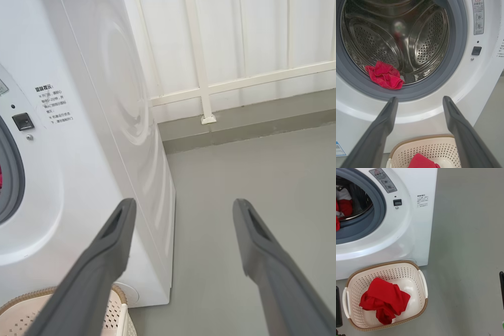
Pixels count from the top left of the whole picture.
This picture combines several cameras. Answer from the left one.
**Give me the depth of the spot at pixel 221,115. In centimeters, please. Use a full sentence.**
Looking through the camera, the spot at pixel 221,115 is about 130.4 cm away.

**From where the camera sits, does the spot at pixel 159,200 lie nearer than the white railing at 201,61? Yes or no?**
yes

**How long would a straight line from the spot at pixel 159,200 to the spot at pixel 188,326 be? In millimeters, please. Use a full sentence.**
The segment joining the spot at pixel 159,200 and the spot at pixel 188,326 has a length of 290 mm.

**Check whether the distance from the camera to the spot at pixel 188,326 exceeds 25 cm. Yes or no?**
yes

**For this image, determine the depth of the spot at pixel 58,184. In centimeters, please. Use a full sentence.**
From the lens, the spot at pixel 58,184 is about 37.1 cm away.

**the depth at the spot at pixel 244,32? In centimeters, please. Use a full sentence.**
The spot at pixel 244,32 appears at a camera distance of 111.3 cm.

